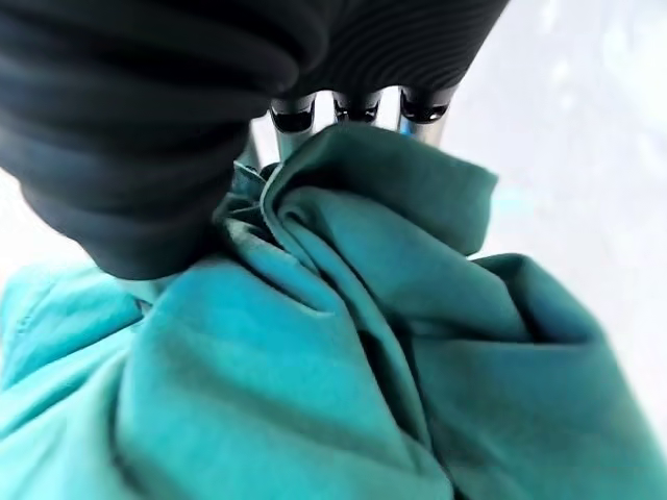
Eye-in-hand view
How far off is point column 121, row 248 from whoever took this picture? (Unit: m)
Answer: 0.072 meters from the camera.
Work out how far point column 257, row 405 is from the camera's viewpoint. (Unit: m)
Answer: It's roughly 0.062 meters from the lens.
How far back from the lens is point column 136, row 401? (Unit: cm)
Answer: It's roughly 6.1 centimeters from the lens.
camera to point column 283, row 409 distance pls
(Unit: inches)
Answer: It's 2.5 inches away.
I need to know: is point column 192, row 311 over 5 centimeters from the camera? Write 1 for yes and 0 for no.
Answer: 1
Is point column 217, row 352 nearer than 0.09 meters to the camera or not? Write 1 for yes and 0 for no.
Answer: 1
